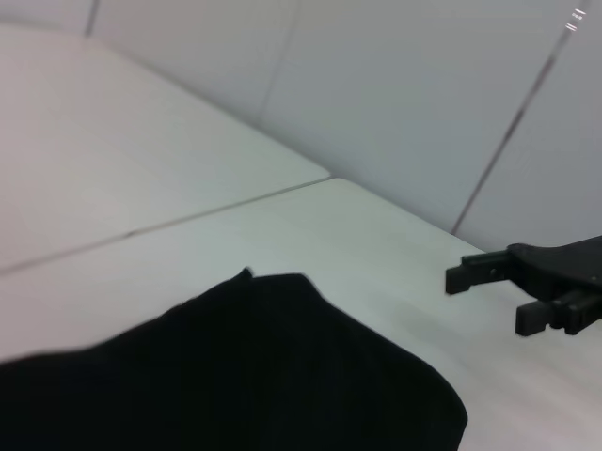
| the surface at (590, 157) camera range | 30 inches |
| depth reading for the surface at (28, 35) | 36 inches |
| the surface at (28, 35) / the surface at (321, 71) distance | 18 inches |
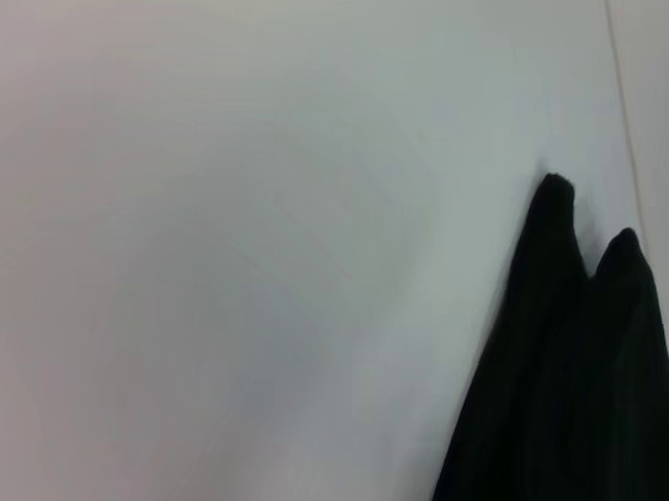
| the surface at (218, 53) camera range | 5 inches |
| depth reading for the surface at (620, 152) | 14 inches |
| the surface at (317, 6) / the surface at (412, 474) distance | 5 inches |
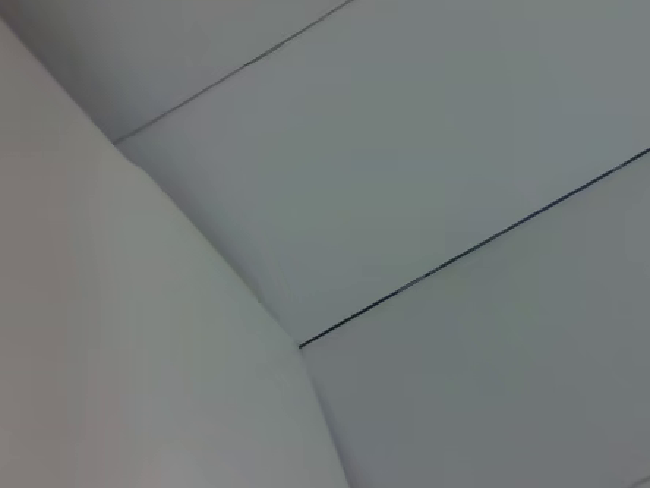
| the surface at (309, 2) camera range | 37 inches |
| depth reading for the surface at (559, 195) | 45 inches |
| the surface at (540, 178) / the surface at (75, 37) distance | 23 inches |
